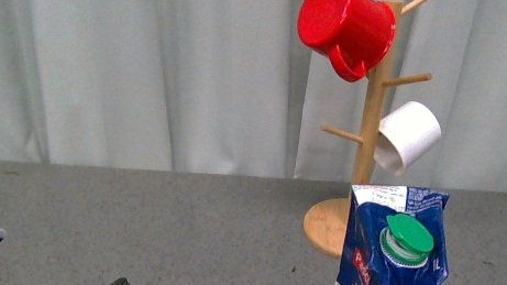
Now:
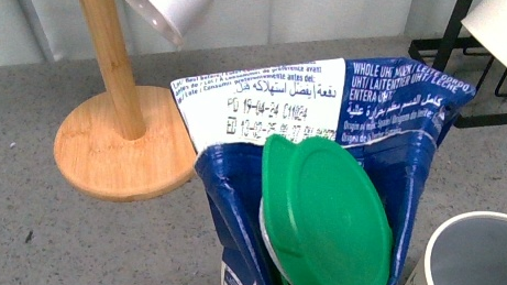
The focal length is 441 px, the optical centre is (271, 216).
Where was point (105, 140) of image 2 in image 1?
[335, 225]
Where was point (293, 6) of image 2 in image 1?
[451, 165]
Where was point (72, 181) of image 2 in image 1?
[317, 243]
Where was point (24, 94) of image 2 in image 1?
[278, 194]
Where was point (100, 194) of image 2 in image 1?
[335, 253]
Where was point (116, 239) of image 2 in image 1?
hidden
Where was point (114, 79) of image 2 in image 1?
hidden
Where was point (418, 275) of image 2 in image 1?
out of view
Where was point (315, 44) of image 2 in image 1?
[463, 191]
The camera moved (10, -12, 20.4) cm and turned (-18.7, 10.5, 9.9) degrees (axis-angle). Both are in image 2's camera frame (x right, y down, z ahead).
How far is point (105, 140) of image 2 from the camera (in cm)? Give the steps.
Same point in image 1: (335, 225)
Lens distortion: small
Without the rotation = (335, 225) rotated by (18.7, -10.5, -9.9) degrees = (242, 73)
Shift in x = 242 - 105 = 137 px
Pixels from centre = 242 - 271 = -29 px
Depth = (focal length * move right - pixels from centre * move ahead) / shift = (441 * 10 - (-29) * 20.4) / 137 = (4410 - (-591.6)) / 137 = 5001.6 / 137 = 36.5 cm
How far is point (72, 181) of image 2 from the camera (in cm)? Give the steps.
Same point in image 1: (317, 243)
Lens distortion: small
Without the rotation = (317, 243) rotated by (18.7, -10.5, -9.9) degrees = (227, 95)
Shift in x = 227 - 72 = 155 px
Pixels from centre = 227 - 271 = -44 px
Depth = (focal length * move right - pixels from centre * move ahead) / shift = (441 * 10 - (-44) * 20.4) / 155 = (4410 - (-897.6)) / 155 = 5307.6 / 155 = 34.2 cm
